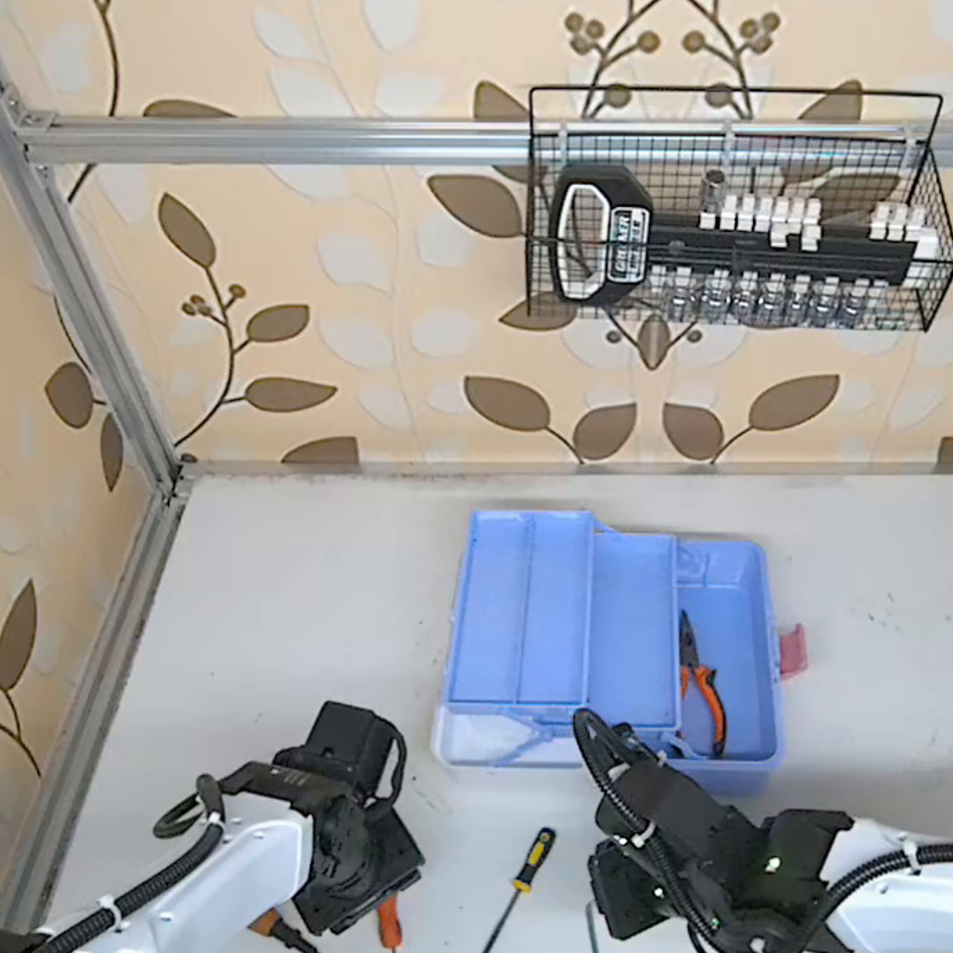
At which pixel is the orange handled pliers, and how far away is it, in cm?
(692, 674), 103.2 cm
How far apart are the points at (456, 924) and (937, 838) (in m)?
0.470
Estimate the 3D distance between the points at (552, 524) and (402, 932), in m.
0.407
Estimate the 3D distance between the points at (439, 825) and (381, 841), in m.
0.150
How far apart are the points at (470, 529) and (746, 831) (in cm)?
46.4
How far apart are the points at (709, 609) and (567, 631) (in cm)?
20.9
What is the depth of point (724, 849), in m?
0.644
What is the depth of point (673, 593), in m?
0.990
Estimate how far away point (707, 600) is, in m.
1.101
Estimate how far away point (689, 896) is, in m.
0.649
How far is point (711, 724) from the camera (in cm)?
100.5
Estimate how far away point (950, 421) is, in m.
1.215
